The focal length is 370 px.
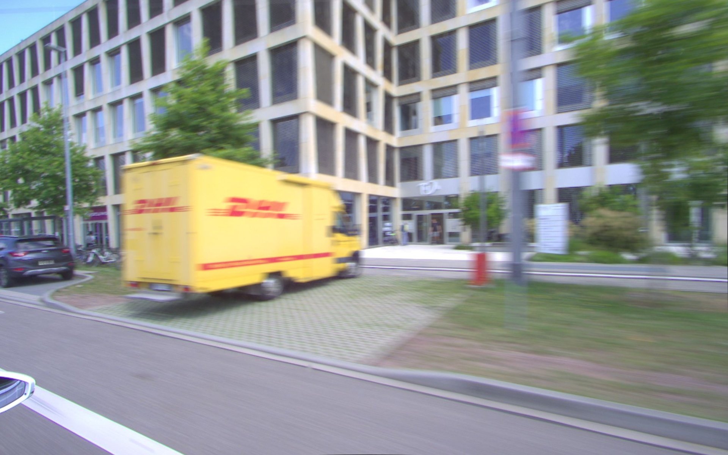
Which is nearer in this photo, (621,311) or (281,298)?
(621,311)

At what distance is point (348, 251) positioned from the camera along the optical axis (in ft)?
37.1

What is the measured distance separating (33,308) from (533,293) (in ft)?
34.5

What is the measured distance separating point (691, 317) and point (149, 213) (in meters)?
9.40

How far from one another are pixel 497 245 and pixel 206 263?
57.6 feet

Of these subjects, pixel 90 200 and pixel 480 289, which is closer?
pixel 480 289

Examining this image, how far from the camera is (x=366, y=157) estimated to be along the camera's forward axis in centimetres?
2497

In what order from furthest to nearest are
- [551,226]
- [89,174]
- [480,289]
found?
[89,174] → [551,226] → [480,289]

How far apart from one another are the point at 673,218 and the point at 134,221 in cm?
1528

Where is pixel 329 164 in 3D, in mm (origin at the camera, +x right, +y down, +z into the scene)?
(-1995, -3837, 21269)

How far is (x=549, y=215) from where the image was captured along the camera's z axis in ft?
48.2

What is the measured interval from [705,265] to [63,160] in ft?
87.5

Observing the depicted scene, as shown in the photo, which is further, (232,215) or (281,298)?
(281,298)

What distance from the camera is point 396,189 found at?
1116 inches

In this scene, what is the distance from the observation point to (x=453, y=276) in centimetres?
1111

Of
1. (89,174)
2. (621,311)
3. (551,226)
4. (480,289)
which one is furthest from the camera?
(89,174)

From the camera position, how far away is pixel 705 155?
1231 centimetres

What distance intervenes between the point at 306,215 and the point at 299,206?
0.34 meters

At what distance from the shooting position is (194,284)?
644 centimetres

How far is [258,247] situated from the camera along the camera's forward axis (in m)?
7.80

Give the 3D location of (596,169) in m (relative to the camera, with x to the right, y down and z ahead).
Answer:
(13.84, -3.74, 22.18)

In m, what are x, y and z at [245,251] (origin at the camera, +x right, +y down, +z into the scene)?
(-2.38, 0.34, 7.47)

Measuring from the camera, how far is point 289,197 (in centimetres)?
872
